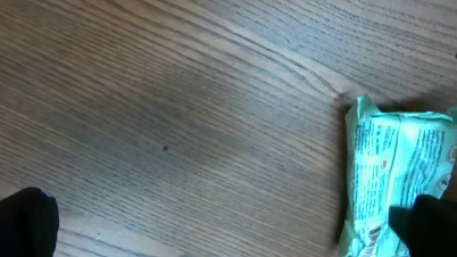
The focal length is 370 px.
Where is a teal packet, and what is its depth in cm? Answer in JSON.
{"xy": [403, 147], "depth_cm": 23.8}
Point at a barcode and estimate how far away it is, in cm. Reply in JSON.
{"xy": [375, 232], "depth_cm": 24.9}
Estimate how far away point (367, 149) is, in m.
0.238
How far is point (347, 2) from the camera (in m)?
0.254
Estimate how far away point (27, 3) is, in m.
0.236
